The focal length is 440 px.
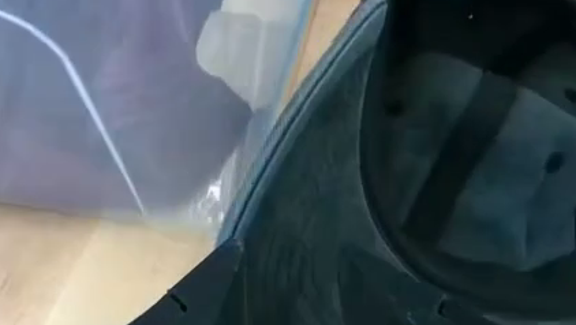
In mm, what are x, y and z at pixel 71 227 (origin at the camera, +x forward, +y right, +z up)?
(192, -98, -29)

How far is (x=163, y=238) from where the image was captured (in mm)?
195

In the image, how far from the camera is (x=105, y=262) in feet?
0.61

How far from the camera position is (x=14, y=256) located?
18.1cm

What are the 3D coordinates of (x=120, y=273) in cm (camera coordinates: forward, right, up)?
(18.3, -7.2, -4.8)

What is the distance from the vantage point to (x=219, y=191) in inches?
8.26

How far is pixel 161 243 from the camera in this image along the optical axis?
0.19 meters

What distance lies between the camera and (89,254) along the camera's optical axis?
0.610 feet

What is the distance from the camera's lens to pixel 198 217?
20.2 centimetres

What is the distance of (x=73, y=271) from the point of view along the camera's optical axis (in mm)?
181

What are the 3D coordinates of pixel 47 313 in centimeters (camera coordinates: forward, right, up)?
(16.9, -9.8, -6.1)

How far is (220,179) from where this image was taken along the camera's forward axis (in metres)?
0.21
